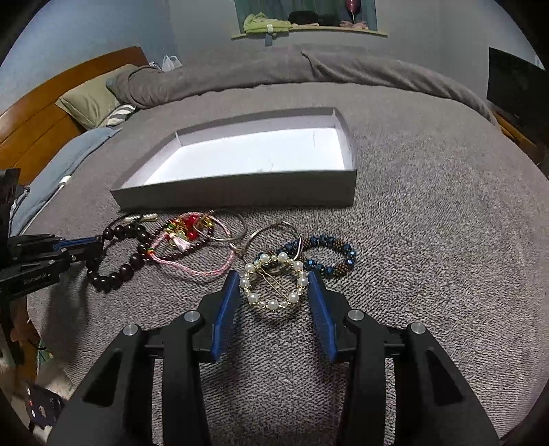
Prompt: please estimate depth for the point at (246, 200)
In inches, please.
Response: 7.5 in

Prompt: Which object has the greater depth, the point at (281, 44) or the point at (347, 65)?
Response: the point at (281, 44)

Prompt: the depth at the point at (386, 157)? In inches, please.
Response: 8.9 in

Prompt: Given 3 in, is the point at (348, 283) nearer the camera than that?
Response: nope

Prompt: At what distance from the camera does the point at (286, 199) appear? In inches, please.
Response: 7.2 in

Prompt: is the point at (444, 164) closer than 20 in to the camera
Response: yep

